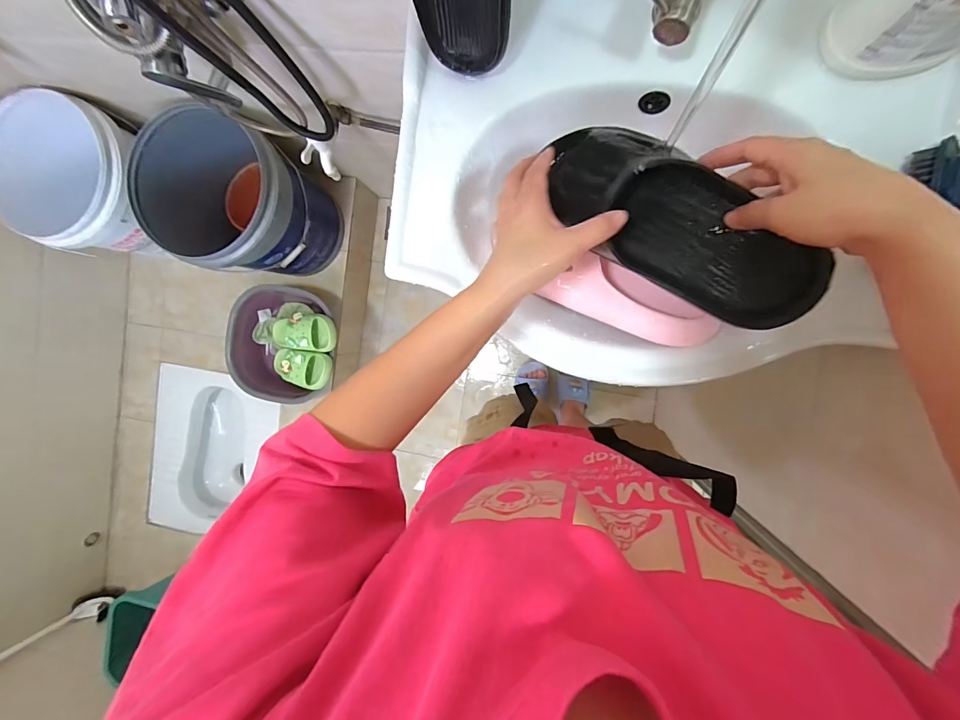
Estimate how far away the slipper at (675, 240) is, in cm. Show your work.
Edge pixels: (550, 143), (822, 298)
Physical span across the view: about 24.5 cm
Span in the image = sqrt((822 - 550)^2 + (298 - 143)^2) = 313 px
Focal length: about 400 px
Distance from the camera = focal length * physical span / span in the image = 400 * 24.5 / 313 = 31.3 cm
